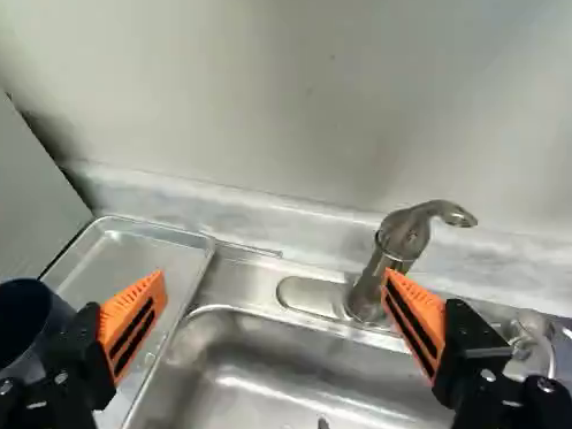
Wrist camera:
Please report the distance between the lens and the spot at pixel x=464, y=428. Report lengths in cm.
Approximately 9 cm.
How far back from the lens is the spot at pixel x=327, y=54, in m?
Approximately 0.28 m.
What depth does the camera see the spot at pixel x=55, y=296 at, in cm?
Approximately 24 cm.
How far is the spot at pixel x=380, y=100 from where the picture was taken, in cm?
Approximately 30 cm.
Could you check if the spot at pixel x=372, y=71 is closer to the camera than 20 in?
Yep.
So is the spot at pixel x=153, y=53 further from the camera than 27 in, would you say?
Nope.
